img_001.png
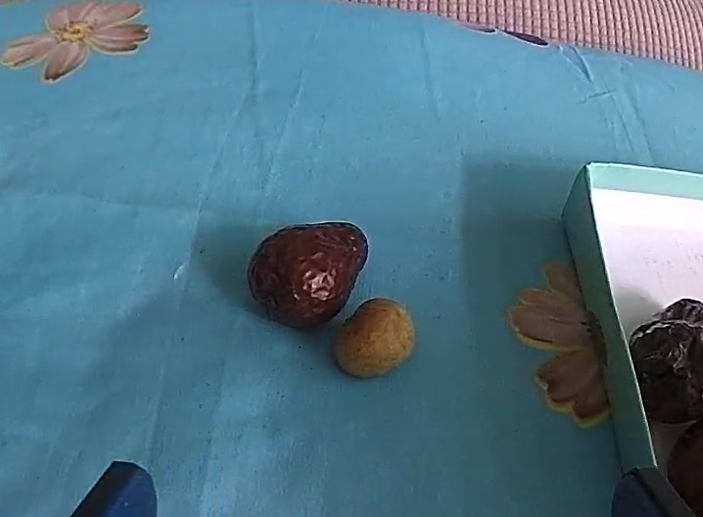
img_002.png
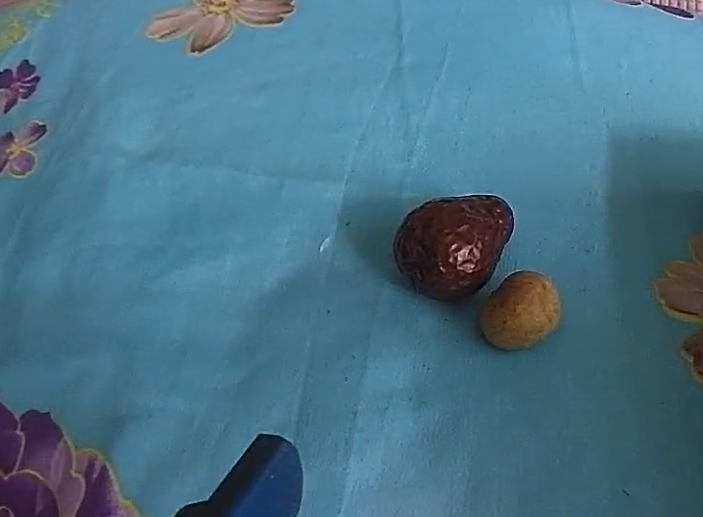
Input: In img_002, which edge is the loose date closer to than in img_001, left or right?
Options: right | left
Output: right
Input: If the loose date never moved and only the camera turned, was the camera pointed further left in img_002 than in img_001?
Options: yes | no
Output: yes
